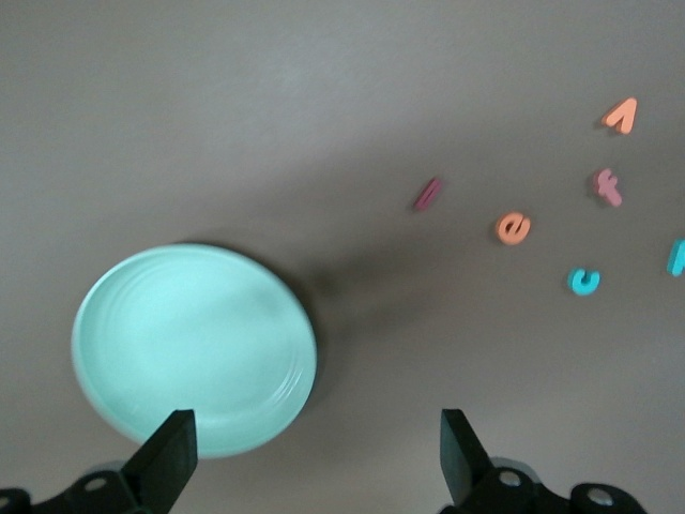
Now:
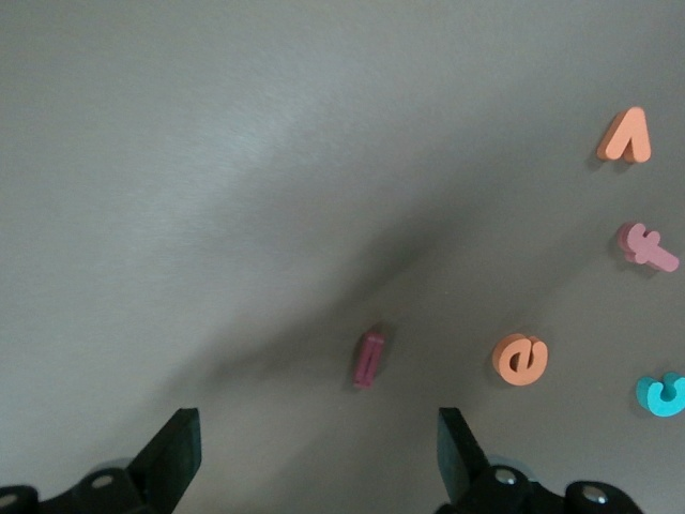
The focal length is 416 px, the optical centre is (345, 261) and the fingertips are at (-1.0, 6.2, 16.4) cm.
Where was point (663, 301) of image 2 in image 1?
[604, 224]
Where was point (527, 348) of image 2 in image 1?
[519, 220]
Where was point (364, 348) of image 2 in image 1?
[428, 186]
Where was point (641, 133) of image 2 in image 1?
[630, 114]
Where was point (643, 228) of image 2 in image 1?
[609, 173]
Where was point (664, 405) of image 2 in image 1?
[581, 286]
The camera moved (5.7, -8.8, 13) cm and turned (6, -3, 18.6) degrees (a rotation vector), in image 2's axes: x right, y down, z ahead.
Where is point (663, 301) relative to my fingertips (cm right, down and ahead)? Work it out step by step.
In image 1: (604, 224)
Lens distortion: small
Corrected for the turn = (604, 224) rotated by (-6, 3, -18.6) degrees = (612, 181)
Shift in y = 181 - 301 = -120 px
Pixels from centre = 181 - 261 = -80 px
Depth = (focal length * move down - pixels from centre * move ahead) / shift = (416 * (-8.8) - (-80) * 13) / (-120) = (-3660.8 - (-1040)) / (-120) = -2620.8 / (-120) = 21.8 cm
Right of the camera = (x - centre x) * depth / focal length = (663 - 345) * 21.8 / 416 = 16.7 cm
Down from the camera = (y - centre y) * depth / focal length = (301 - 261) * 21.8 / 416 = 2.1 cm
Offset = (right, down, depth) - fingertips = (16.7, 2.1, 21.8) - (-1.0, 6.2, 16.4) = (17.7, -4.1, 5.4) cm
If I closed now, would that point be between the fingertips? no
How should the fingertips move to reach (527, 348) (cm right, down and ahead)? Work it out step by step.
In image 1: (519, 220)
Lens distortion: small
Corrected for the turn = (519, 220) rotated by (-6, 3, -18.6) degrees = (527, 205)
Shift in y = 205 - 348 = -143 px
Pixels from centre = 205 - 261 = -56 px
Depth = (focal length * move down - pixels from centre * move ahead) / shift = (416 * (-8.8) - (-56) * 13) / (-143) = (-3660.8 - (-728)) / (-143) = -2932.8 / (-143) = 20.5 cm
Right of the camera = (x - centre x) * depth / focal length = (527 - 345) * 20.5 / 416 = 9.0 cm
Down from the camera = (y - centre y) * depth / focal length = (348 - 261) * 20.5 / 416 = 4.3 cm
Offset = (right, down, depth) - fingertips = (9.0, 4.3, 20.5) - (-1.0, 6.2, 16.4) = (10.0, -1.9, 4.1) cm
If I closed now, would that point be between the fingertips? no
